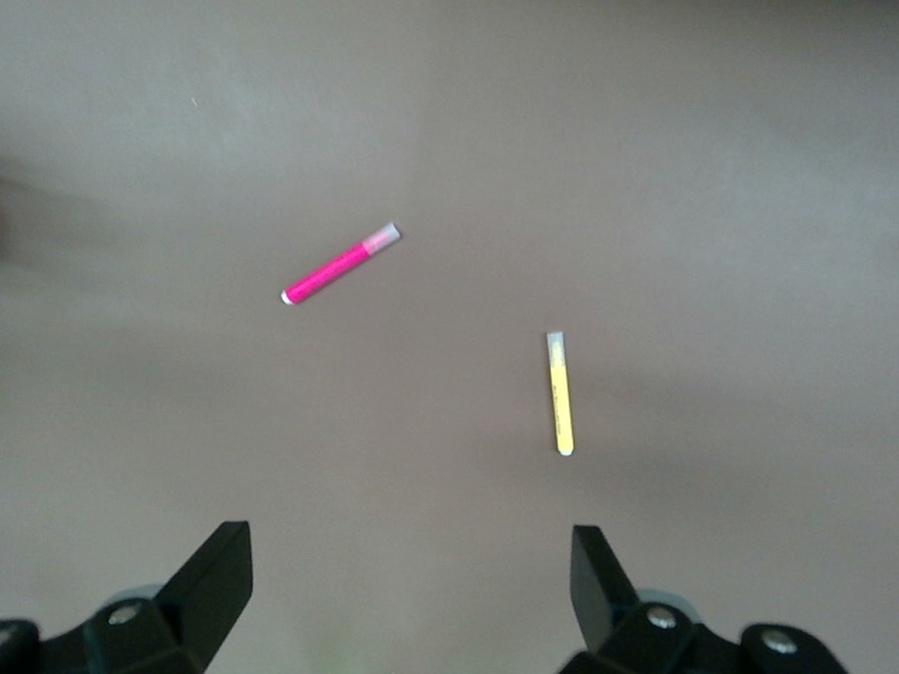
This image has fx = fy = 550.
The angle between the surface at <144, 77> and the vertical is 90 degrees.
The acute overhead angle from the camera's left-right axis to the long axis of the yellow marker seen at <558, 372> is 81 degrees.
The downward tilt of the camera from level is 78 degrees.
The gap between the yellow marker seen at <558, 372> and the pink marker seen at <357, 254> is 178 mm.
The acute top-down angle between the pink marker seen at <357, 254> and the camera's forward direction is 59 degrees.
